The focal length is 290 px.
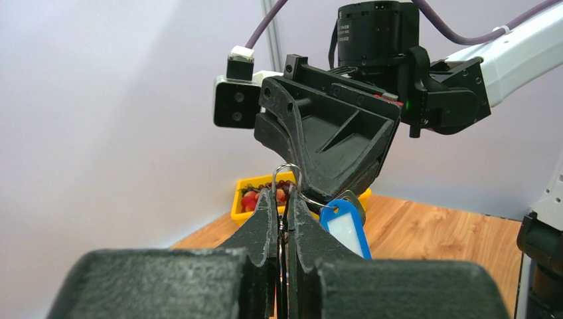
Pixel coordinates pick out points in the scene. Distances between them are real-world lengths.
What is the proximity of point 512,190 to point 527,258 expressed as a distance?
0.214 metres

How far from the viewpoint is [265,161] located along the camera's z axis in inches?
40.76

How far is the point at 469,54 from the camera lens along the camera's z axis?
28.6 cm

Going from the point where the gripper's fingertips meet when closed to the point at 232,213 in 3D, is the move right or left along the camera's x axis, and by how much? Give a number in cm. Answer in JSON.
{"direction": "left", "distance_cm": 13.9}

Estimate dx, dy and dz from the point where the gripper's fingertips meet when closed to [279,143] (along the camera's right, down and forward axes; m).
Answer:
(-0.003, -0.031, 0.056)

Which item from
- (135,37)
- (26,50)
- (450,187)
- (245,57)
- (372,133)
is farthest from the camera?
(450,187)

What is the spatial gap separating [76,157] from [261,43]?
24.88 inches

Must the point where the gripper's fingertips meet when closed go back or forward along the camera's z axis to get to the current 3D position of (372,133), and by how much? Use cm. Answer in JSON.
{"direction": "forward", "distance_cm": 3.2}

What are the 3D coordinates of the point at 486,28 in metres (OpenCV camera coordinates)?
(0.432, -0.289, 0.611)

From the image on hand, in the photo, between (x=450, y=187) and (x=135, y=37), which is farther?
(x=450, y=187)

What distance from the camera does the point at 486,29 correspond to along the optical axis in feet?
2.010

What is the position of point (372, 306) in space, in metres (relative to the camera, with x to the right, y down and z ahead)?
(0.009, 0.015, 0.030)

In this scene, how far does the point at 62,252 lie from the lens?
23.71 inches

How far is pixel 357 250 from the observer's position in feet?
0.391

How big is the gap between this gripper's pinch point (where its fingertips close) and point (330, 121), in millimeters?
72

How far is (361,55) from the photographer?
0.818 ft

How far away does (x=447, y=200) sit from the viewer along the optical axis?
2.623 feet

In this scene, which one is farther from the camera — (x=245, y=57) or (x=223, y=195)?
(x=223, y=195)

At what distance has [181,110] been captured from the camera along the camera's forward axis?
0.775 metres

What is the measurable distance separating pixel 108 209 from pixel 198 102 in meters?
0.355

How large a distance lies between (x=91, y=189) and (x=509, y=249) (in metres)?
0.885

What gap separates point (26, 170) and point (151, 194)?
25.2 centimetres

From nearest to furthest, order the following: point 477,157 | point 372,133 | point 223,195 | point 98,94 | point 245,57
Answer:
point 372,133, point 245,57, point 98,94, point 477,157, point 223,195

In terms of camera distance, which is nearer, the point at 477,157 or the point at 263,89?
the point at 263,89

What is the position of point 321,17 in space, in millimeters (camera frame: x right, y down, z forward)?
(102, -432, 853)

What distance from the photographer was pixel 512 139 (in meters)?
0.656

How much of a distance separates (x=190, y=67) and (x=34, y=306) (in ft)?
2.092
